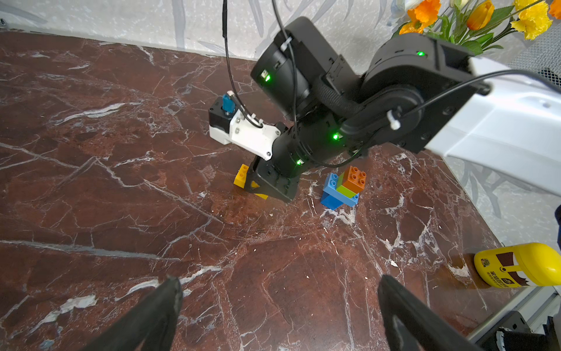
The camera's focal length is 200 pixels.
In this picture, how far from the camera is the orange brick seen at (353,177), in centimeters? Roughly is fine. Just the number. 33
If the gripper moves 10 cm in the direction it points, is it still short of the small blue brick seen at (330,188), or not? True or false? true
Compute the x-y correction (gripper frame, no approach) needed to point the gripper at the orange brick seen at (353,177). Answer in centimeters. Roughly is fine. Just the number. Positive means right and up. 13, -7
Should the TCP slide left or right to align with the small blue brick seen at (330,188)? right
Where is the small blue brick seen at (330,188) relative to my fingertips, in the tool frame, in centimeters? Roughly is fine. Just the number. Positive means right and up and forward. 9, -10, 25
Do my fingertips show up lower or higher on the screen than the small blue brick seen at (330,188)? lower
